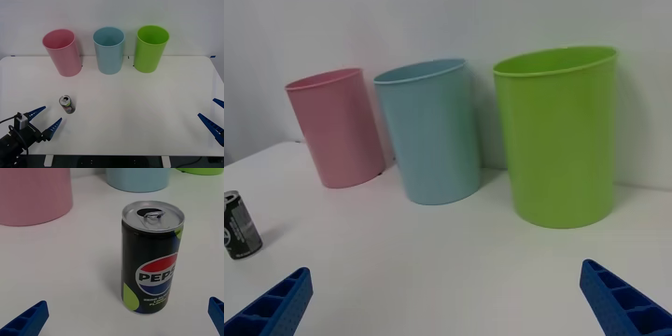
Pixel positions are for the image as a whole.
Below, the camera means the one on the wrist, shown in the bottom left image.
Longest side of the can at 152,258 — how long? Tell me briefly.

Around 11.1 cm long.

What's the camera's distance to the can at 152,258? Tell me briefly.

Its depth is about 17.3 cm.

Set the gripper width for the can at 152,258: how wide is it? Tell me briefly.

The can at 152,258: about 4.9 cm.

